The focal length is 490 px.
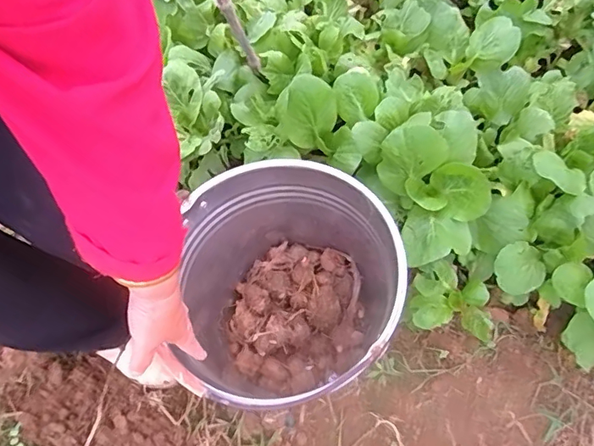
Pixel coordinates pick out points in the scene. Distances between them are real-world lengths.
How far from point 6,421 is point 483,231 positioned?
2.762 ft

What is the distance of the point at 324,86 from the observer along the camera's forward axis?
0.828 meters

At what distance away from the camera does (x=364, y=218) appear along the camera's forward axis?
2.245 ft

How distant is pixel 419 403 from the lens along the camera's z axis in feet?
2.652

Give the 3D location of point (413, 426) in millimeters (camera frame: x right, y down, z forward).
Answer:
(187, 328, 793)

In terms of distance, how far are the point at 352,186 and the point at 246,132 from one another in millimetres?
285

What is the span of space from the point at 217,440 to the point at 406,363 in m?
0.338

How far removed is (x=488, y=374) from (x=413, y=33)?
62.1 centimetres

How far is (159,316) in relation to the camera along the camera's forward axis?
464 millimetres

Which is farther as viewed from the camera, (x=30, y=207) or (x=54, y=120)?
(x=30, y=207)

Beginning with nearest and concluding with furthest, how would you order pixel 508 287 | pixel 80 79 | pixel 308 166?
pixel 80 79
pixel 308 166
pixel 508 287

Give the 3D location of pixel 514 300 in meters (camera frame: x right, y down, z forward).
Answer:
(0.360, 0.128, 0.814)

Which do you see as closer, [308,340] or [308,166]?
[308,166]

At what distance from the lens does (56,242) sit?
0.510 m

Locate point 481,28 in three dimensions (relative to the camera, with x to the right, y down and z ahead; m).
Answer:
(0.346, -0.364, 0.921)

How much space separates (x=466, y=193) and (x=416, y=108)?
0.593 ft

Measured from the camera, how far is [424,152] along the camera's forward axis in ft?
2.484

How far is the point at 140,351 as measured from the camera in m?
0.477

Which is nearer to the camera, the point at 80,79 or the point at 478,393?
the point at 80,79

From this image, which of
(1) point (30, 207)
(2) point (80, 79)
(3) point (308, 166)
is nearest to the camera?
(2) point (80, 79)

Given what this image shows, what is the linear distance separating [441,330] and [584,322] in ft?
0.718

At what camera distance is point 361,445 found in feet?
2.576

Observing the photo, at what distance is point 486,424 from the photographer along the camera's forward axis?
784 mm
